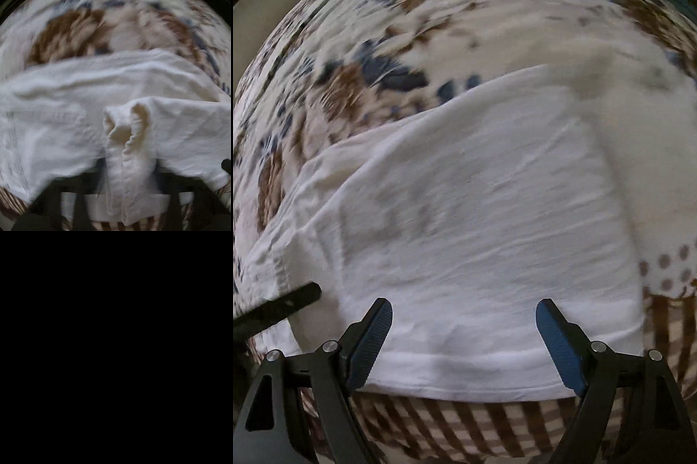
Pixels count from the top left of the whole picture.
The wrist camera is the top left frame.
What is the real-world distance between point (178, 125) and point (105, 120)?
0.07 m

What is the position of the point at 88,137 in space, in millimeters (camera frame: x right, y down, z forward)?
(-28, 22, 111)

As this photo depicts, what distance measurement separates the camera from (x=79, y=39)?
0.484 ft

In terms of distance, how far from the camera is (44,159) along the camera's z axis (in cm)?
9.6

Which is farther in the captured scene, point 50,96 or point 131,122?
point 50,96

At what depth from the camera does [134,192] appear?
0.08 metres

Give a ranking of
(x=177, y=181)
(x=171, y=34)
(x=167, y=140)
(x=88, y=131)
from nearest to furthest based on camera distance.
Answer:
(x=177, y=181)
(x=167, y=140)
(x=88, y=131)
(x=171, y=34)

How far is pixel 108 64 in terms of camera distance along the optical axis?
0.431 feet

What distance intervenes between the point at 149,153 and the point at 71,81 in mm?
119

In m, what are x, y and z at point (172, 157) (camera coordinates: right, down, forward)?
(0.049, 0.036, 0.080)

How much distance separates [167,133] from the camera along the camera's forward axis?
0.09 metres

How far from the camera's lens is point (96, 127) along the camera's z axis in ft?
0.37

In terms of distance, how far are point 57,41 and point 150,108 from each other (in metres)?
0.19

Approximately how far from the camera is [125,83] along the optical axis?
12.0 centimetres

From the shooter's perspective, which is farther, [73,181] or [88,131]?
[88,131]

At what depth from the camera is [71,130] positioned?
4.45 inches

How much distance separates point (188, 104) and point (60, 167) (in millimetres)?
143
